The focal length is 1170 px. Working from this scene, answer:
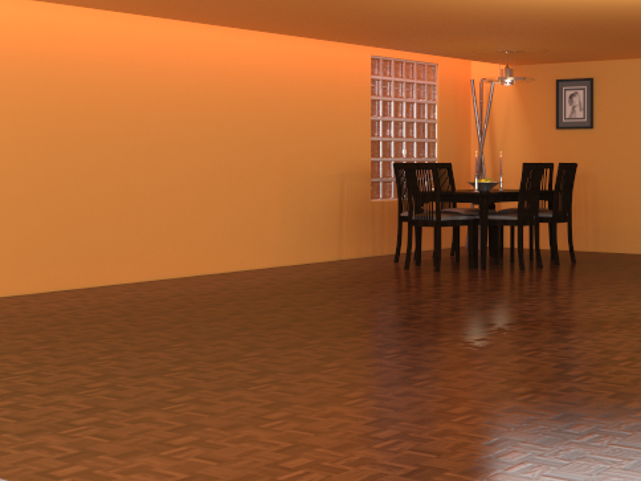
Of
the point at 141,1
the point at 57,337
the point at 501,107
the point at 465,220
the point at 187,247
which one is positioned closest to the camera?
the point at 57,337

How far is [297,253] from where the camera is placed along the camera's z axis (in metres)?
9.23

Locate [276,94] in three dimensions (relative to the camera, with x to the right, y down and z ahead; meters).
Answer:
(-0.34, -1.12, 8.95)

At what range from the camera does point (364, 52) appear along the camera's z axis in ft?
32.3

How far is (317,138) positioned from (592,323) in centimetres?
398

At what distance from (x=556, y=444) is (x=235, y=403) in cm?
111

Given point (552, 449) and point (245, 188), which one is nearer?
point (552, 449)

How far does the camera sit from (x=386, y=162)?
1018cm

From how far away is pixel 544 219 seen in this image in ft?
30.4

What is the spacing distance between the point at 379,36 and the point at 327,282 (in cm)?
189

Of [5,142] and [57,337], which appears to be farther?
[5,142]

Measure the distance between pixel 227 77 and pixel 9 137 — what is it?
1.98m

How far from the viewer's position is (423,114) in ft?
34.9

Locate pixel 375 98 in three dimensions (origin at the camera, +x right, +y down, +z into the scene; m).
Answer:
(0.47, -1.22, 10.01)

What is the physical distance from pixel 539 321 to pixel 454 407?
7.16 ft

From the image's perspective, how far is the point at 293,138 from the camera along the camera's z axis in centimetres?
913

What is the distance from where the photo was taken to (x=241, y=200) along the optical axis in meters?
8.69

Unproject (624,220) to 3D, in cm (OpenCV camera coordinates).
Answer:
(269, -18, 1037)

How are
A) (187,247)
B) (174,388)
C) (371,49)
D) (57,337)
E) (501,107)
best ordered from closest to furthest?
1. (174,388)
2. (57,337)
3. (187,247)
4. (371,49)
5. (501,107)

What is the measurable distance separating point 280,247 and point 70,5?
2632 mm

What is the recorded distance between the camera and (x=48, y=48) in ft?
23.6

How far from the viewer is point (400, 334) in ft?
18.0
